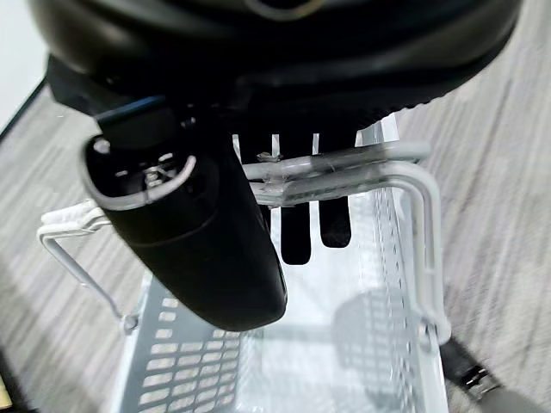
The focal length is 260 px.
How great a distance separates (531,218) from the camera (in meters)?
0.522

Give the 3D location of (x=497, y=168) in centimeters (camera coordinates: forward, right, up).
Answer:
(59.1, 50.5, 10.6)

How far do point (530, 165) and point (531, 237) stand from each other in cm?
17.0

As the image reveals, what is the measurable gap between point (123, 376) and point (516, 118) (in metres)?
0.892

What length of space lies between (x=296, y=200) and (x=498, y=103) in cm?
83.3

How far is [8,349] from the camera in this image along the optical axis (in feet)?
3.572

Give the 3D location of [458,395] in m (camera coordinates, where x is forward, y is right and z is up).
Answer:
(0.468, 0.333, -0.329)

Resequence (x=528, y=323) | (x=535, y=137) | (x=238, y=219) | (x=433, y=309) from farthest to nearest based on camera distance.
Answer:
1. (x=535, y=137)
2. (x=528, y=323)
3. (x=433, y=309)
4. (x=238, y=219)

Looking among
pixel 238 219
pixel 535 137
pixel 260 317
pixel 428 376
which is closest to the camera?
pixel 238 219

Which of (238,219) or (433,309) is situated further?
(433,309)

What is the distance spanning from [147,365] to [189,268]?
23.7 cm

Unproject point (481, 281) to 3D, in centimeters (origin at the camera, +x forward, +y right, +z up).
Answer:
(51.6, 41.0, -13.3)

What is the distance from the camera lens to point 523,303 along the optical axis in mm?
479

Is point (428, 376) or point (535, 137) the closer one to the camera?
point (428, 376)

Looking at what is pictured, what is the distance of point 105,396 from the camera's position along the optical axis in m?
0.784

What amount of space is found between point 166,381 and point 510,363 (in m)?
0.569

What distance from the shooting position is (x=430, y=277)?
0.415 ft

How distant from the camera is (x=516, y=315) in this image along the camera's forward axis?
477mm

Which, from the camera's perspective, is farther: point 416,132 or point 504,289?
point 416,132

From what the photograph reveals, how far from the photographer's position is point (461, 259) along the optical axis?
54.1 centimetres

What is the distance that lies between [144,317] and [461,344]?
55.6cm

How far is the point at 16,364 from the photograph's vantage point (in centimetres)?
102.4

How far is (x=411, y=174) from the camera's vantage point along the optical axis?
8.9 cm
